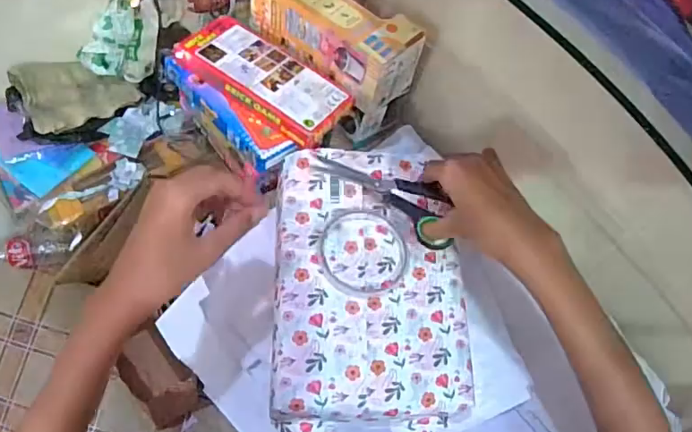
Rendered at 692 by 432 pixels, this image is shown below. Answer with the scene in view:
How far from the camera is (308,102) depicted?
56.1 cm

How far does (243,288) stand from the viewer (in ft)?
1.82

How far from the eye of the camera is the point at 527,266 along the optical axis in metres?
0.40

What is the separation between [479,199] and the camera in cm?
42.5

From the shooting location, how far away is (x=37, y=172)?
0.98 meters

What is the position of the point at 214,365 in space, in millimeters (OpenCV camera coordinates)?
(-132, 156, 544)

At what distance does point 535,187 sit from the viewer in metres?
0.57

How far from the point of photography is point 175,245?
357mm

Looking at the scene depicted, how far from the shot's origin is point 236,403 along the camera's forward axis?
538 mm

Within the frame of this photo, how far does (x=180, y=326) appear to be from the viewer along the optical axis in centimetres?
56.8
